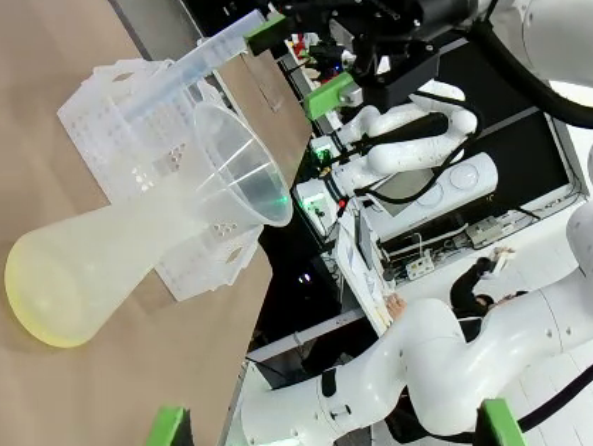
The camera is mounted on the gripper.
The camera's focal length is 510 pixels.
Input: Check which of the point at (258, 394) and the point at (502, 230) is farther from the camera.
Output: the point at (502, 230)
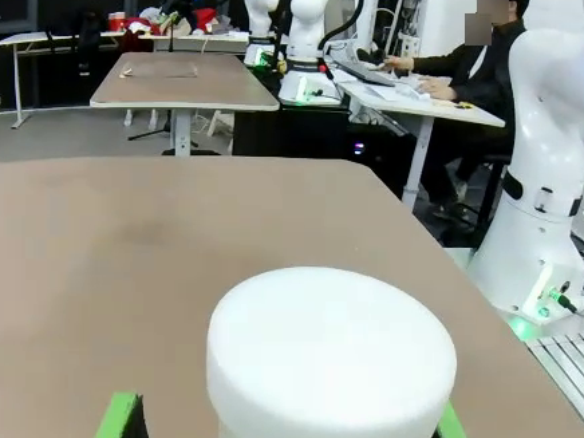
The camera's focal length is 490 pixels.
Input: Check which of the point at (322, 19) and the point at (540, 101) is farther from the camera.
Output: the point at (322, 19)
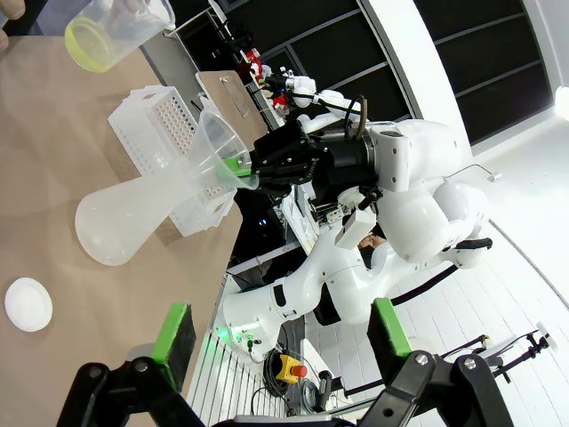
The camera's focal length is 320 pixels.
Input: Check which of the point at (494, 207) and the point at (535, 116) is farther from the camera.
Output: the point at (535, 116)
